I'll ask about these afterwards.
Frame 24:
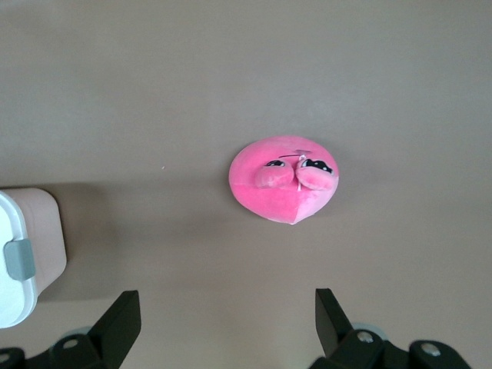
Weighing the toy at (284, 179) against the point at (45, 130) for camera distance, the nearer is the toy at (284, 179).
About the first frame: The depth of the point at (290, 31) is 0.553 m.
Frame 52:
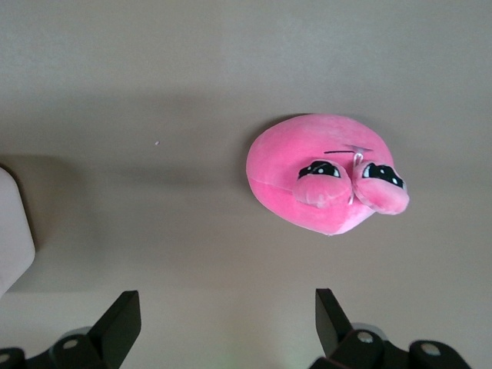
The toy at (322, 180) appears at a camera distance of 0.277 m.
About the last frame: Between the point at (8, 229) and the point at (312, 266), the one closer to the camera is the point at (8, 229).
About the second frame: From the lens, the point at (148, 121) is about 0.436 m away.
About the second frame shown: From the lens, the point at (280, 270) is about 0.529 m away.
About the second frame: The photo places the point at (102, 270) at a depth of 0.526 m.
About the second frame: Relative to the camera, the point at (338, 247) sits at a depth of 0.514 m.
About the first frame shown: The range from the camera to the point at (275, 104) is 0.576 m.
